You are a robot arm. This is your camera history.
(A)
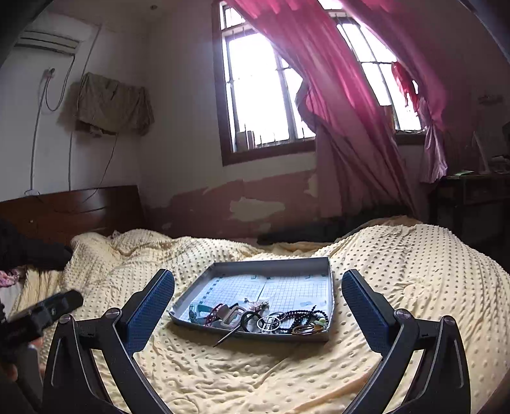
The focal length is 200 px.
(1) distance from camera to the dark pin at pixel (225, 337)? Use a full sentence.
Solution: The range from the camera to the dark pin at pixel (225, 337) is 0.9 feet.
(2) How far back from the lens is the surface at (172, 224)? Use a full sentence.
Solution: The surface at (172, 224) has a depth from the camera of 5.1 feet.
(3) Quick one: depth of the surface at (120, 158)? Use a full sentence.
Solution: The surface at (120, 158) appears at a camera distance of 4.6 feet.
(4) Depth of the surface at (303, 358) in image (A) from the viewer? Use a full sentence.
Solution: The depth of the surface at (303, 358) in image (A) is 0.8 feet.
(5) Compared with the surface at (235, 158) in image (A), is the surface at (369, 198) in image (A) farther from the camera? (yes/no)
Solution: No
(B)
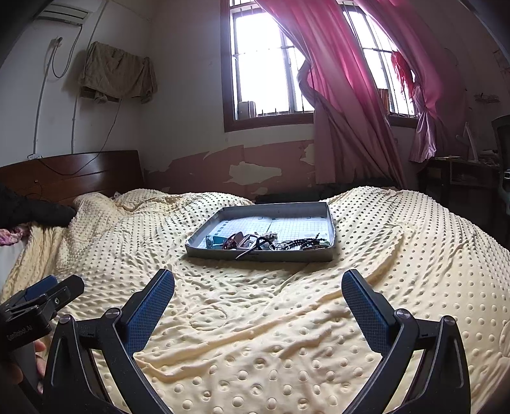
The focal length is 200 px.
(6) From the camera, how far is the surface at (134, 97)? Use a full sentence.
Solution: The estimated depth of the surface at (134, 97) from the camera is 4.6 feet.
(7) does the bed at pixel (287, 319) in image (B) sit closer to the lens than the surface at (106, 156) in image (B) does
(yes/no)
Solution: Yes
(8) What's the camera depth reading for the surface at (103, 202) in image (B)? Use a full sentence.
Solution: The surface at (103, 202) in image (B) appears at a camera distance of 2.6 feet.
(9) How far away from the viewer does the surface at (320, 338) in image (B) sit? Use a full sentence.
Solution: In camera coordinates, the surface at (320, 338) in image (B) has a depth of 0.6 feet.
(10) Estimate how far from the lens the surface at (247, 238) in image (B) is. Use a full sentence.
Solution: Measured from the camera, the surface at (247, 238) in image (B) is 1.5 feet away.
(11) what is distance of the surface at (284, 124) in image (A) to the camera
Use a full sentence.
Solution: The photo places the surface at (284, 124) in image (A) at a depth of 4.4 feet.
